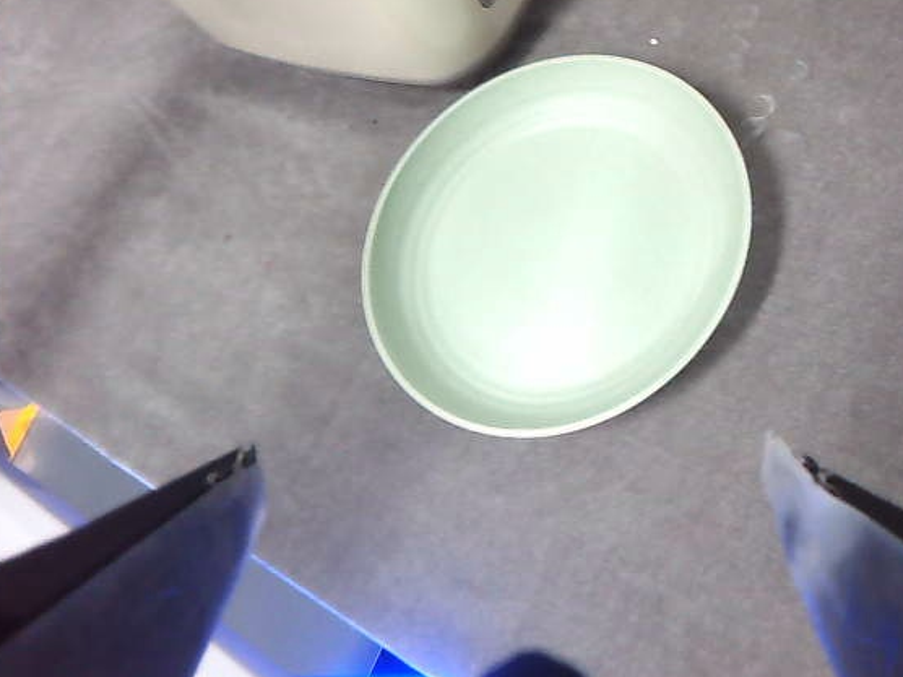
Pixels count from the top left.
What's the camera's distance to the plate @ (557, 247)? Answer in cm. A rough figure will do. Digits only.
37
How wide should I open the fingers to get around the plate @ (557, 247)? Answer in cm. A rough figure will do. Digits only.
20
